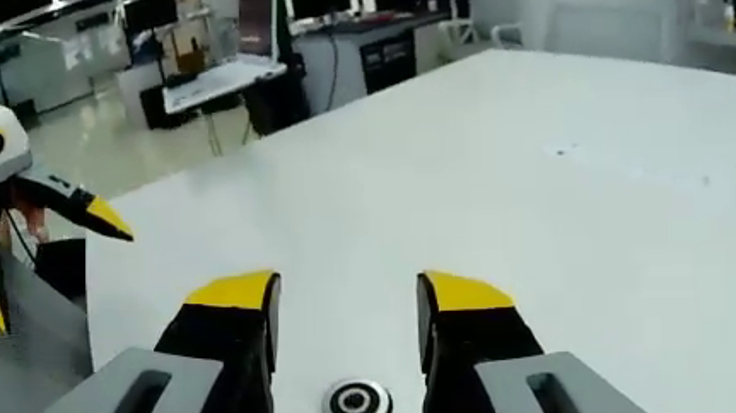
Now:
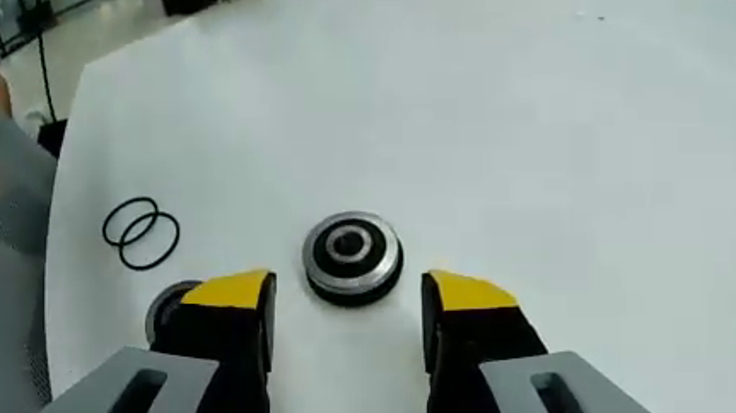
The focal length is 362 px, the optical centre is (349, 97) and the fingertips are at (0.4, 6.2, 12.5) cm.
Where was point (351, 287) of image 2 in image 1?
out of view
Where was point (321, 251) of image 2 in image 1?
[335, 406]
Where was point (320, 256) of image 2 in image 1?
[334, 409]
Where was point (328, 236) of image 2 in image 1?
[339, 396]
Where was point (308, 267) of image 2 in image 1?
out of view
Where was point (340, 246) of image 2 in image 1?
[348, 402]
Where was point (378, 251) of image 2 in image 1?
[375, 403]
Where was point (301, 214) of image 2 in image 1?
[314, 375]
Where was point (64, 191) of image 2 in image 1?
[100, 345]
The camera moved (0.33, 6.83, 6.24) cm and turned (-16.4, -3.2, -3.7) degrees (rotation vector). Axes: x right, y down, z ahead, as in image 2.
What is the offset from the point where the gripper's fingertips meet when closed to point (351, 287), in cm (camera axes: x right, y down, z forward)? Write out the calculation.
Match in image 1: out of view, so can't triangulate
Depth: about 12.8 cm
Right of the camera: about 0.1 cm
Down from the camera: about 7.5 cm
Offset = (right, down, depth) - fingertips = (0.1, 7.5, 12.8) - (0.4, 6.2, 12.5) = (-0.3, 1.3, 0.3) cm
Is that point where the fingertips would close? maybe
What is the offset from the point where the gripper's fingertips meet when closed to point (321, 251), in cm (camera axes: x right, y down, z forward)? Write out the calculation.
Match in image 1: (335, 406)
Lens distortion: too large to triangulate
Depth: about 14.2 cm
Right of the camera: about -1.1 cm
Down from the camera: about 6.5 cm
Offset = (right, down, depth) - fingertips = (-1.1, 6.5, 14.2) - (0.4, 6.2, 12.5) = (-1.5, 0.3, 1.7) cm
Is that point where the fingertips would close? no
